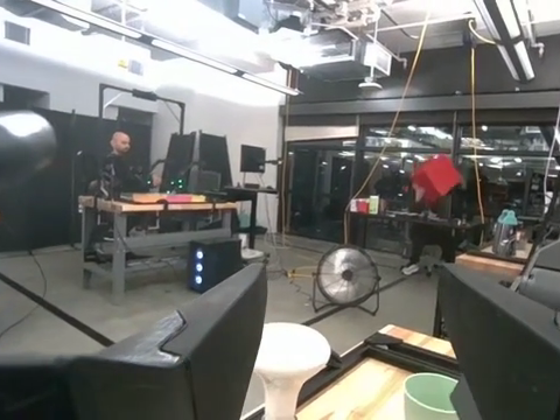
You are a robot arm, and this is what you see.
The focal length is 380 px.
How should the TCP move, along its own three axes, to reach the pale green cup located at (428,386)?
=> 11.6 centimetres right, 30.2 centimetres down, 26.5 centimetres forward.
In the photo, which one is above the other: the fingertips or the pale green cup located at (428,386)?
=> The fingertips.
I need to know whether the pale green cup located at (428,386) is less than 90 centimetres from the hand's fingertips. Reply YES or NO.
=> YES.
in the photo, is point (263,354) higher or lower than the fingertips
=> Lower.
